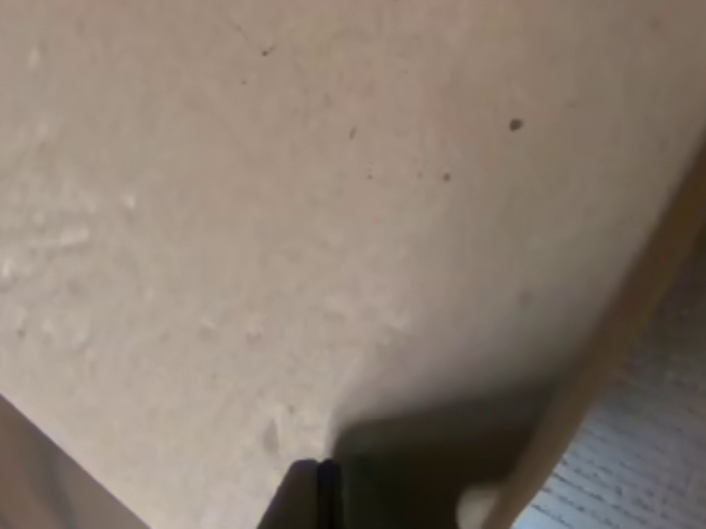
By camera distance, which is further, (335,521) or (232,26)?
(232,26)

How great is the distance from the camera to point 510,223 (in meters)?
0.09

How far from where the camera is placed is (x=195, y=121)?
4.14 inches

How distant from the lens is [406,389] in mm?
91

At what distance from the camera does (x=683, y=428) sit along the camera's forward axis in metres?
0.17

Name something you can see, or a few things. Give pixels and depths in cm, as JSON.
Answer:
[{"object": "lid", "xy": [296, 104], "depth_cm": 9.8}]

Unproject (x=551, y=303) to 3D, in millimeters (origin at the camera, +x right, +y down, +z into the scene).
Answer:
(24, 5, 84)

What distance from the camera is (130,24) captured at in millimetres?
110

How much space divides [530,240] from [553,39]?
0.079 ft

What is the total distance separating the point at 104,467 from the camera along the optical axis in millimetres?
111

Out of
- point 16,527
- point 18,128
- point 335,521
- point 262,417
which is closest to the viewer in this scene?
point 335,521

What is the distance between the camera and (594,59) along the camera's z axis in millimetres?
82

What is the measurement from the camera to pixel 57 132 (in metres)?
0.12

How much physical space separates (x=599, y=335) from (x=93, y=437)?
7.9cm

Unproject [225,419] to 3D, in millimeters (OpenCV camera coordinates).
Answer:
(-19, 23, 102)

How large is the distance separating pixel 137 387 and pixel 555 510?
0.12 meters

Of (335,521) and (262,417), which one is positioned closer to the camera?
(335,521)
